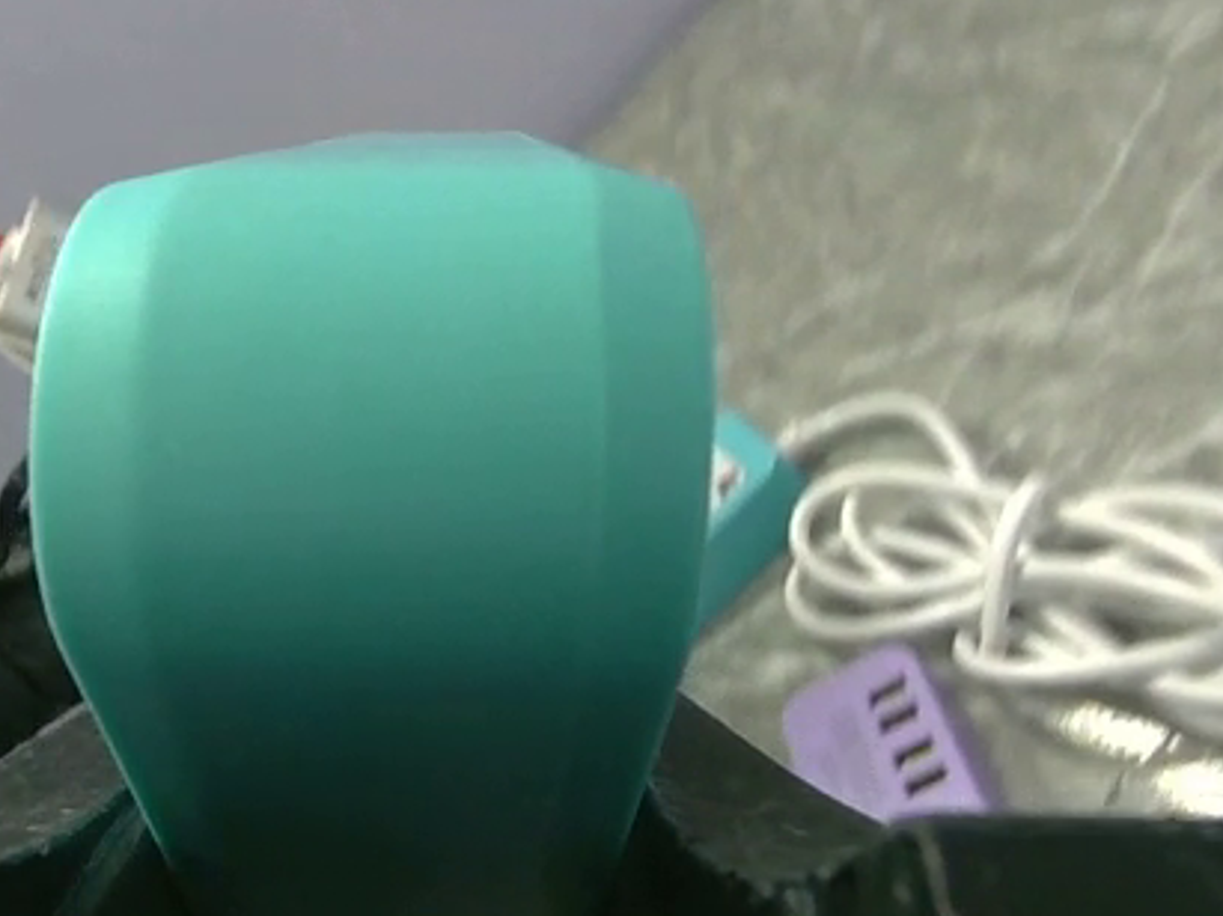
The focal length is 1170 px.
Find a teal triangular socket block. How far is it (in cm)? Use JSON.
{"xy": [373, 394], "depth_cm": 6.5}
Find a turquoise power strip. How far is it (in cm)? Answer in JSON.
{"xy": [757, 483], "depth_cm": 43.6}
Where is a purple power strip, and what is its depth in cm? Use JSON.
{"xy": [870, 730], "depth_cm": 10.0}
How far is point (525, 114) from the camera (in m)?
0.767
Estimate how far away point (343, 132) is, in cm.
73.2
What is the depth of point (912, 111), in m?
0.537
